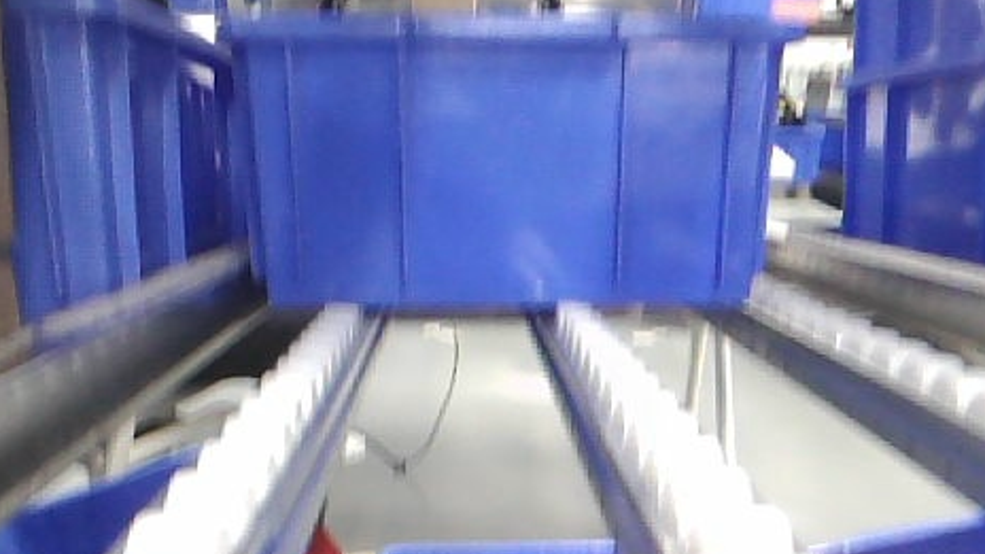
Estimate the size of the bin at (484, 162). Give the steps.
Physical size ≈ 32.3 cm
Edge pixels: (255, 162), (767, 162)
Size in the image = 767 - 255 = 512 px
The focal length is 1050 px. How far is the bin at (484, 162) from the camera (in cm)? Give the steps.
Distance from the camera = focal length × physical size / size in the image = 1050 × 32.3 / 512 = 66.2 cm
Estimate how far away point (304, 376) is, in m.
0.47
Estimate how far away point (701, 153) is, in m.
0.66
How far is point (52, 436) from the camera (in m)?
0.43
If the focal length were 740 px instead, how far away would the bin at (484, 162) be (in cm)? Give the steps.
Distance from the camera = focal length × physical size / size in the image = 740 × 32.3 / 512 = 46.7 cm
